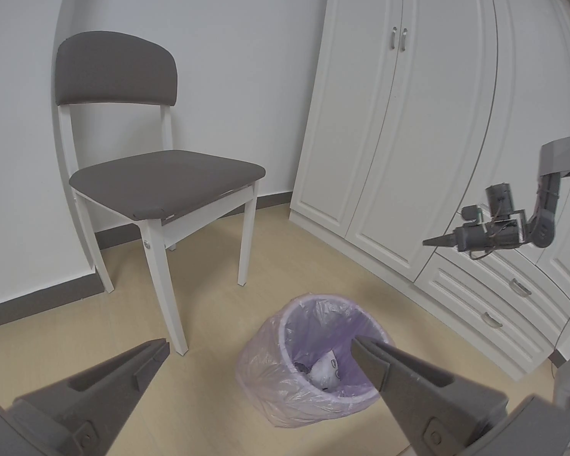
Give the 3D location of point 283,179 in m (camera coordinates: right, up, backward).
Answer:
(-0.010, 0.344, -1.392)

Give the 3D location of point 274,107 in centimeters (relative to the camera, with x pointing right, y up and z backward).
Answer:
(-4.5, 69.5, -105.5)

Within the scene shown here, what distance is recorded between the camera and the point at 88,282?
1.448ft

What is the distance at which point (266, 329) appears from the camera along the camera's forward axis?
0.318 m

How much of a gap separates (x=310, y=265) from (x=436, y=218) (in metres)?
0.577

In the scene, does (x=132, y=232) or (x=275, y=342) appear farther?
(x=132, y=232)

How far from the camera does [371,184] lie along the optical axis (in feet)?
2.854

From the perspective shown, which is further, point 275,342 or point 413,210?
point 413,210

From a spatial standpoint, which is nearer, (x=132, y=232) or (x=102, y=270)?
(x=102, y=270)

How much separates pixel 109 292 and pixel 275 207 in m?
1.130

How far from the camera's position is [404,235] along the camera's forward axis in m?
0.814

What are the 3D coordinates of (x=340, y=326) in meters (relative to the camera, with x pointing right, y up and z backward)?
(0.129, -0.217, -0.410)

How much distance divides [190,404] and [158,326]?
0.825 ft

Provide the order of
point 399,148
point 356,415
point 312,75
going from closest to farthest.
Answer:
point 356,415, point 399,148, point 312,75

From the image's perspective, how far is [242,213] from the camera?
1256mm

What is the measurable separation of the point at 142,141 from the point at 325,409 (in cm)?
98.6

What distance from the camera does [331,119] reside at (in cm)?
91.5

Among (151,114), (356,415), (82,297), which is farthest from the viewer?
(151,114)

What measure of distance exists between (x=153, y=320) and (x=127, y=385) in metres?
0.596

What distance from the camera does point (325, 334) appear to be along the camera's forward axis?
0.408m

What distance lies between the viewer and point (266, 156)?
3.893 ft

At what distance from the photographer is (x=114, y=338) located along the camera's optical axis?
1.260 feet

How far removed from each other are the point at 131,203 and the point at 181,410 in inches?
18.20
